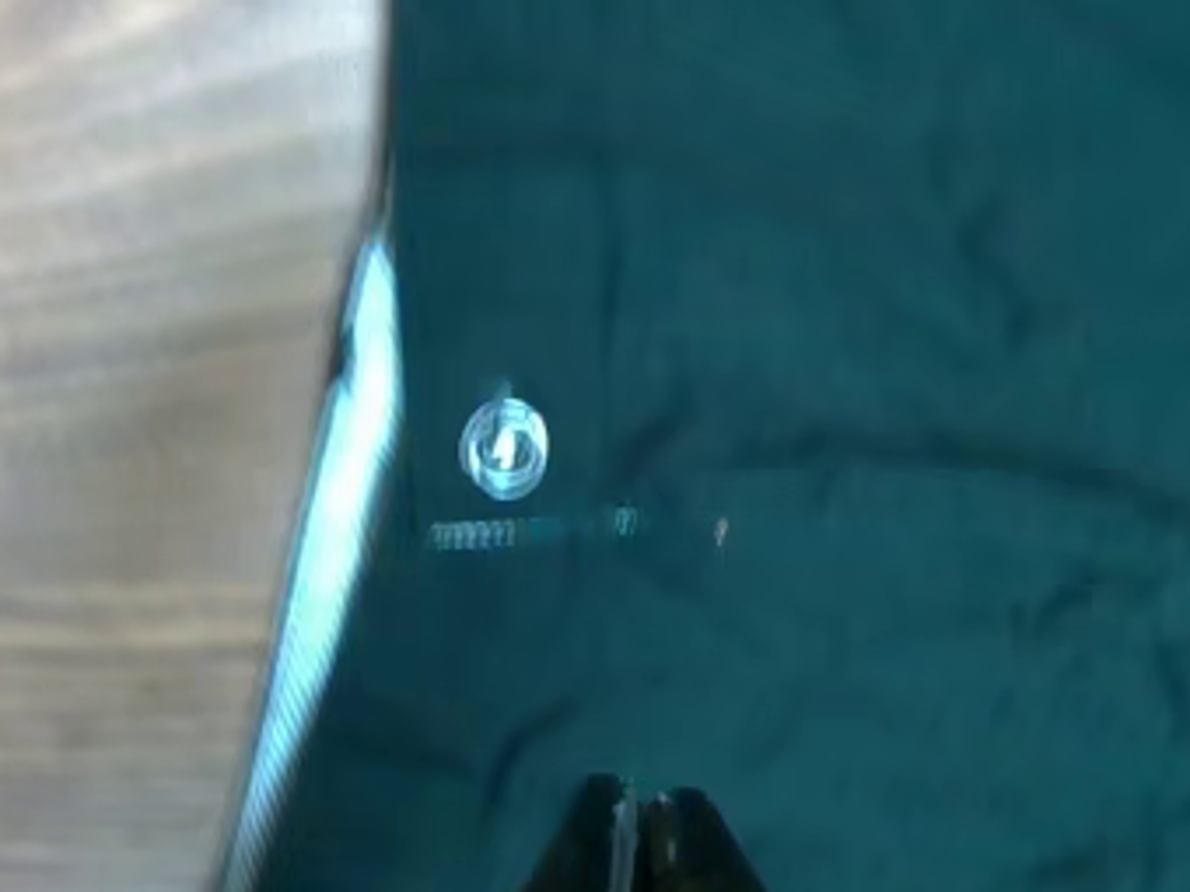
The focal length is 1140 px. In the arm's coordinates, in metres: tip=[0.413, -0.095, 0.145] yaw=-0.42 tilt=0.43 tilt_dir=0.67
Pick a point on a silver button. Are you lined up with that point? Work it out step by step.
Silver button: at (509, 439)
Spot straight below the gripper: (498, 533)
Gap right in the picture ≈ 0.002 m
Gap up in the picture ≈ 0.021 m
Picture right, in the arm's axes = (cos(yaw), sin(yaw)) = (cos(-0.42), sin(-0.42)) = (0.913, -0.408)
Picture up, in the arm's axes = (-sin(yaw), cos(yaw)) = (0.408, 0.913)
Move = gap right × picture right + gap up × picture up = 0.002 × (0.913, -0.408) + 0.021 × (0.408, 0.913) = (0.010, 0.018) m
Goal = tip + move = (0.413, -0.095) + (0.010, 0.018) = (0.423, -0.077) m
Distance to move = √(0.010² + 0.018²) = 0.021 m
Lined up (within 0.02 m)? 0.021 ≥ 0.02, so no
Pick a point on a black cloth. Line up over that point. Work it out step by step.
Black cloth: at (1083, 183)
Spot straight below the gripper: (498, 533)
Gap right in the picture ≈ 0.133 m
Gap up in the picture ≈ 0.079 m
Picture right, in the arm's axes = (cos(yaw), sin(yaw)) = (cos(-0.42), sin(-0.42)) = (0.913, -0.408)
Picture up, in the arm's axes = (-sin(yaw), cos(yaw)) = (0.408, 0.913)
Move = gap right × picture right + gap up × picture up = 0.133 × (0.913, -0.408) + 0.079 × (0.408, 0.913) = (0.154, 0.018) m
Goal = tip + move = (0.413, -0.095) + (0.154, 0.018) = (0.567, -0.077) m
Distance to move = √(0.154² + 0.018²) = 0.155 m
Lined up already (within 0.02 m)? 0.155 ≥ 0.02, so no
